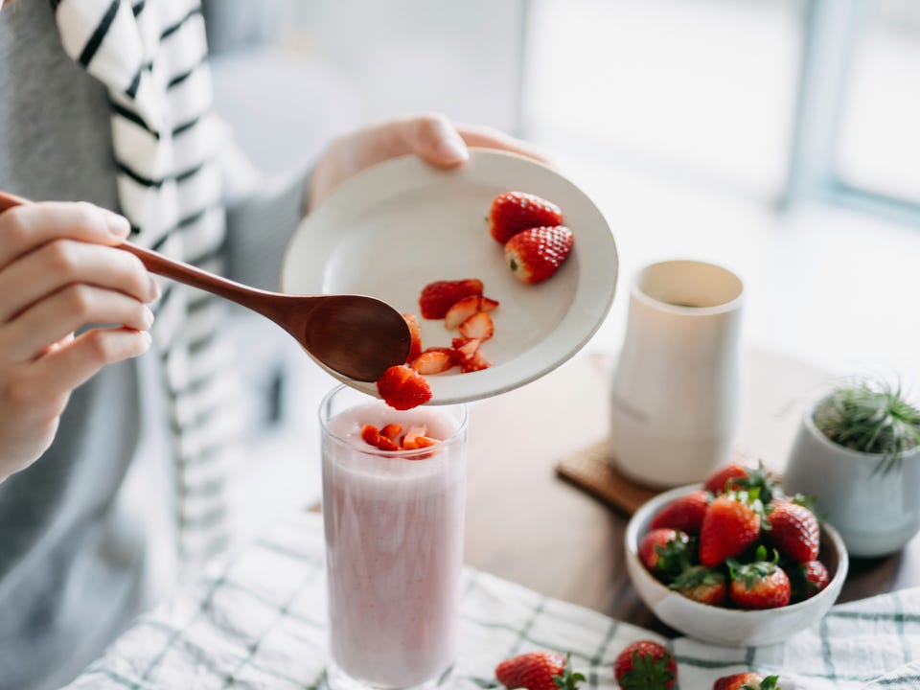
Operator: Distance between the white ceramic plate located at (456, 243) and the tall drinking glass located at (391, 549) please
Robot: A string stretched from the white ceramic plate located at (456, 243) to the tall drinking glass located at (391, 549) would measure 179 mm.
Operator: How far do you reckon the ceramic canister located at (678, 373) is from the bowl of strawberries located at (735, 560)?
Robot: The segment joining the ceramic canister located at (678, 373) and the bowl of strawberries located at (735, 560) has a length of 137 mm.
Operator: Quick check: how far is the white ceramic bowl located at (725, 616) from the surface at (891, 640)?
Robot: The distance from the white ceramic bowl located at (725, 616) to the surface at (891, 640) is 88 mm.
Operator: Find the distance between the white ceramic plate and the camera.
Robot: The depth of the white ceramic plate is 884 mm.
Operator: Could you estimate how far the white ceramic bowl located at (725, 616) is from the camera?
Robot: The distance between the lens and the white ceramic bowl located at (725, 616) is 810 mm.
